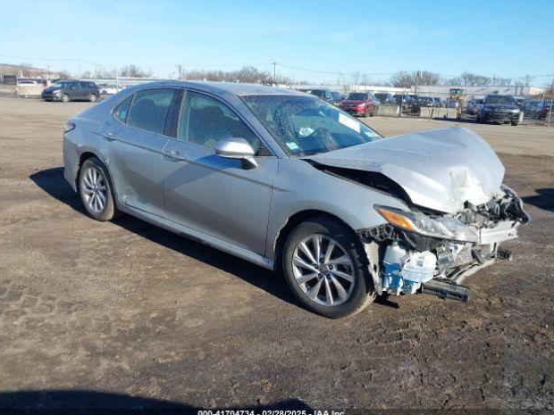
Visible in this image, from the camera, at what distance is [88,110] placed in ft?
20.1

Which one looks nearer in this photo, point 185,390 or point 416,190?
point 185,390

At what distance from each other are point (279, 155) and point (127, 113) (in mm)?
2300

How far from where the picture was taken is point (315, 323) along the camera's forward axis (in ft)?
12.4

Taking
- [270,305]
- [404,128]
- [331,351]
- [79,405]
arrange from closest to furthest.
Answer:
[79,405] → [331,351] → [270,305] → [404,128]

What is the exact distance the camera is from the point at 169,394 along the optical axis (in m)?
2.90

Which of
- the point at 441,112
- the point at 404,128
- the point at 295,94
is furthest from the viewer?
the point at 441,112

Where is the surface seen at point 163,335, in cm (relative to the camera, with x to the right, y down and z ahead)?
(-81, 91, 355)

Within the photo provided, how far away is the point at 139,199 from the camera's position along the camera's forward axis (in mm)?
5248

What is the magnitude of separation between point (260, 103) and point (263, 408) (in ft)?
9.01

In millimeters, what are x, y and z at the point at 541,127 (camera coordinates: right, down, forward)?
(15688, -4764, 29466)

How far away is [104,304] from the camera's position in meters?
3.95

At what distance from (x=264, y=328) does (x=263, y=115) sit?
186 cm

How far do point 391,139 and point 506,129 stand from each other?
23505 millimetres

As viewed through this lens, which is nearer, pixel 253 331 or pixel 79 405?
pixel 79 405

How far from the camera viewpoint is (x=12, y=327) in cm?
354

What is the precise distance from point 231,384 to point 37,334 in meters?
1.48

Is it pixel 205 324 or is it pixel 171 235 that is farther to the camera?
pixel 171 235

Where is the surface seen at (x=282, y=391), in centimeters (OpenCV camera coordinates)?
(3, 109, 296)

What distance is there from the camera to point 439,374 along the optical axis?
125 inches

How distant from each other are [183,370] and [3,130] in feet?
48.2

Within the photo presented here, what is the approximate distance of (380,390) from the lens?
2.99 m

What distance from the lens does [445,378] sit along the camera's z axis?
3122 mm
